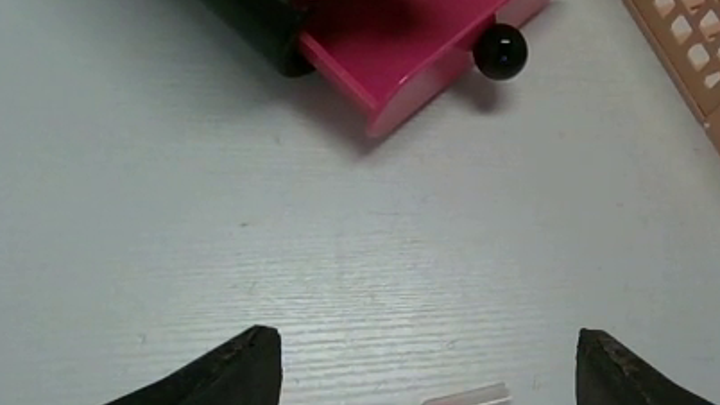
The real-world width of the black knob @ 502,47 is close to 2.9 centimeters.
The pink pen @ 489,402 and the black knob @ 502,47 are 18.9 centimeters apart.
